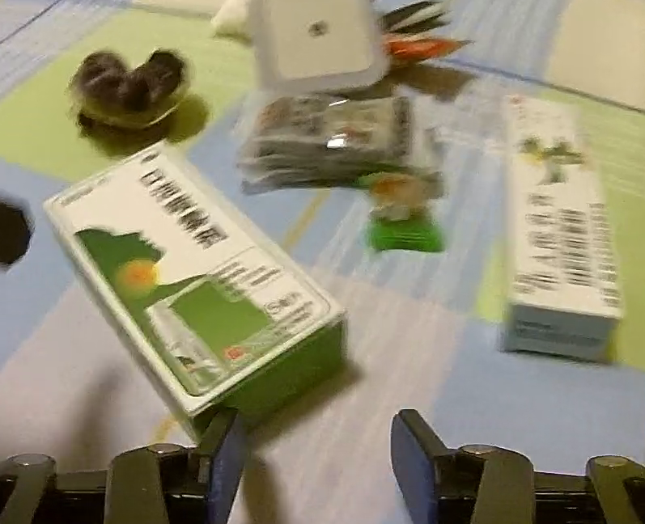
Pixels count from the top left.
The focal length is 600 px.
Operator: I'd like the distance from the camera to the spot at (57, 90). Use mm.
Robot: 329
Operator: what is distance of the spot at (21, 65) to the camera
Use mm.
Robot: 356
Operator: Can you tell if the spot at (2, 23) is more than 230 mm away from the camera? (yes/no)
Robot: yes
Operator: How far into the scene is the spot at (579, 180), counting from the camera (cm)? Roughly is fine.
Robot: 22
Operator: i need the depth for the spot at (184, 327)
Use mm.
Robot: 175
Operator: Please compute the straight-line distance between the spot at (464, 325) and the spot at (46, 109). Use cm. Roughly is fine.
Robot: 26
